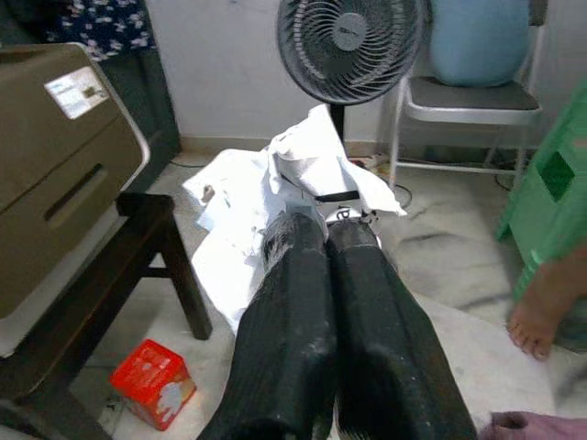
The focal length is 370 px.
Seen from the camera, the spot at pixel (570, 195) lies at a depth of 821 millimeters.
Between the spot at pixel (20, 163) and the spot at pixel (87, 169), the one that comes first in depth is the spot at pixel (20, 163).
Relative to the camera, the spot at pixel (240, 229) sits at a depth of 120 millimeters.
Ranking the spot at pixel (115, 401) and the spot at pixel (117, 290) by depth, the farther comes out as the spot at pixel (115, 401).
